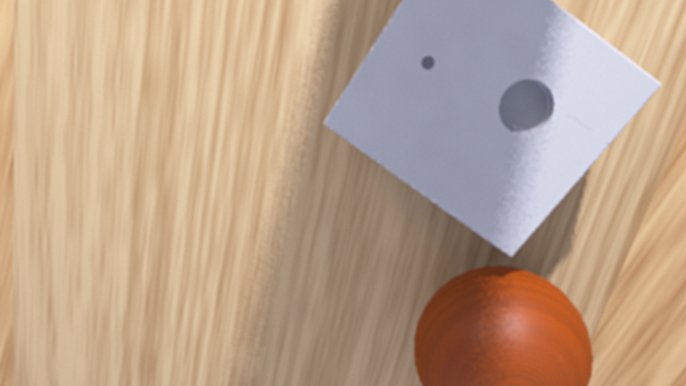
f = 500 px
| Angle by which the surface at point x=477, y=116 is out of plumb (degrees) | 90 |
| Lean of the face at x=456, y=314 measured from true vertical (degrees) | 27 |
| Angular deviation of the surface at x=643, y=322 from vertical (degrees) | 90 |
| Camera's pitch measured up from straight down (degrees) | 14 |
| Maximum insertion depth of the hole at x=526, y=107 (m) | 0.010 |
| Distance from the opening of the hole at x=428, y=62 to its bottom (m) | 0.003 |
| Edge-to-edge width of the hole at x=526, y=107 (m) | 0.017 |
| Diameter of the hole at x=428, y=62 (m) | 0.004 |
